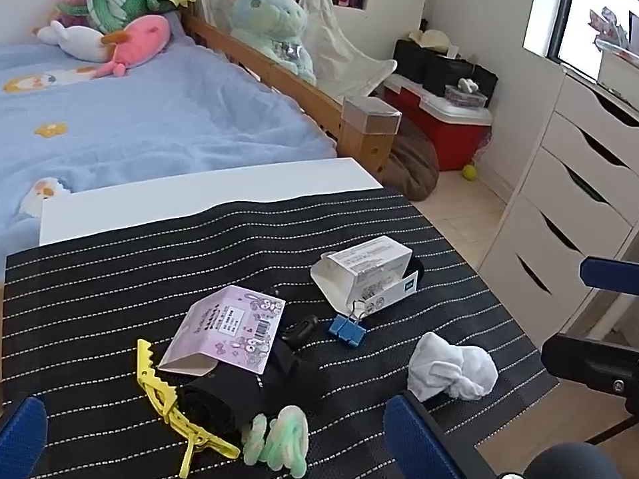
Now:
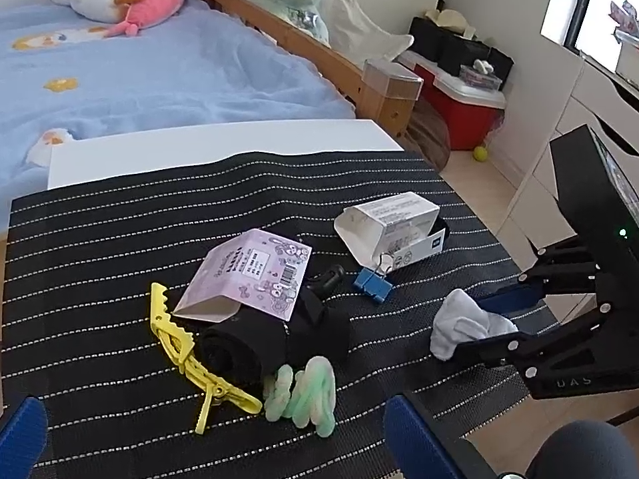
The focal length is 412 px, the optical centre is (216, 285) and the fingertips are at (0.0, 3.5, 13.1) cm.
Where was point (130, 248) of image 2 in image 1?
[118, 303]
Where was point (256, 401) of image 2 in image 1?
[234, 448]
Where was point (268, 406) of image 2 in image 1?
[245, 452]
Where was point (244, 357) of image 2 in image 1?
[220, 411]
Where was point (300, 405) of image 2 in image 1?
[273, 451]
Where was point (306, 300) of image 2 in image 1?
[279, 353]
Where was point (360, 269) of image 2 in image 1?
[335, 315]
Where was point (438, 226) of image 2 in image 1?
[412, 269]
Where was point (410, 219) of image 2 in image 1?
[381, 265]
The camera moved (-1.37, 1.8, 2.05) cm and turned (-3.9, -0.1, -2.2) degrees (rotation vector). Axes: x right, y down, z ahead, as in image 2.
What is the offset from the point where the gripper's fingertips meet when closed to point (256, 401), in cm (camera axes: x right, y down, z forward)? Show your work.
Match in image 1: (234, 448)
Lens distortion: small
Without the rotation = (234, 448) rotated by (3.9, 0.1, 2.2) degrees = (229, 417)
Shift in x = 229 - 256 = -27 px
Pixels from centre = 229 - 216 = 13 px
Depth = (focal length * move right - pixels from centre * move ahead) / shift = (412 * (-1.37) - 13 * 2.05) / (-27) = (-564.44 - 26.65) / (-27) = -591.09 / (-27) = 21.9 cm
Right of the camera ~ 2.2 cm
Down from the camera ~ 6.3 cm
Offset = (right, down, depth) - fingertips = (2.2, 6.3, 21.9) - (0.0, 3.5, 13.1) = (2.2, 2.8, 8.8) cm
Is that point where the fingertips would close? no
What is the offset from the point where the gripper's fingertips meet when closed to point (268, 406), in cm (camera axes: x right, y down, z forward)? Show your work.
Match in image 1: (245, 452)
Lens distortion: small
Without the rotation = (245, 452) rotated by (3.9, 0.1, 2.2) degrees = (239, 421)
Shift in x = 239 - 268 = -29 px
Pixels from centre = 239 - 216 = 23 px
Depth = (focal length * move right - pixels from centre * move ahead) / shift = (412 * (-1.37) - 23 * 2.05) / (-29) = (-564.44 - 47.15) / (-29) = -611.59 / (-29) = 21.1 cm
Right of the camera ~ 2.8 cm
Down from the camera ~ 6.4 cm
Offset = (right, down, depth) - fingertips = (2.8, 6.4, 21.1) - (0.0, 3.5, 13.1) = (2.8, 2.9, 8.0) cm
Is that point where the fingertips would close? no
